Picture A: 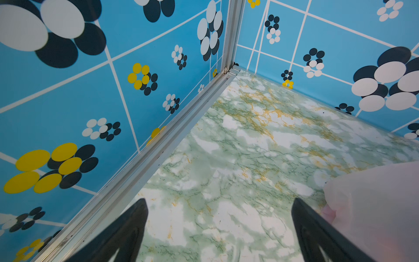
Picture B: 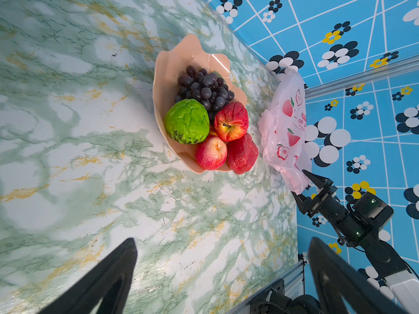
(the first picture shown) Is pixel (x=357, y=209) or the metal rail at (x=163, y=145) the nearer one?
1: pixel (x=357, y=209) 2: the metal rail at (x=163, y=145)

1

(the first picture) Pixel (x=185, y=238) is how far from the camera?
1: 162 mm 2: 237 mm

2

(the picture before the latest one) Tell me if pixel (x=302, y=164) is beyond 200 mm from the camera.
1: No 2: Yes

2

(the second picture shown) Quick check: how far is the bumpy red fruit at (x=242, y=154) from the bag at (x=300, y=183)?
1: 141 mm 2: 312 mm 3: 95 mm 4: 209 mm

2

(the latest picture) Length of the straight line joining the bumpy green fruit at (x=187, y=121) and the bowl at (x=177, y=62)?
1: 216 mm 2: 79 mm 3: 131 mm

3

